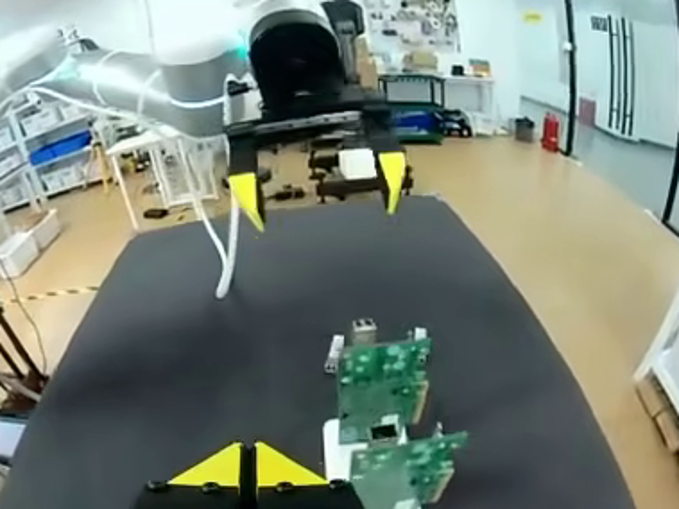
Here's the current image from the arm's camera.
### What is the distance between the camera and point (486, 375)?
approximately 0.394 metres

### What is the distance between the camera and point (509, 253)?
approximately 1.999 metres

### What is the distance between the camera and point (133, 251)?
approximately 0.679 metres

### What is the distance between the camera and point (68, 373)?
approximately 0.398 metres

